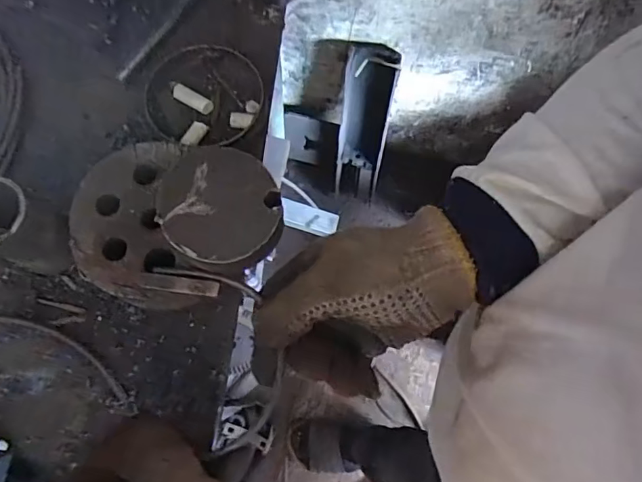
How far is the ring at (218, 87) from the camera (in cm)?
38.9
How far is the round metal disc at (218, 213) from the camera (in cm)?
29.2
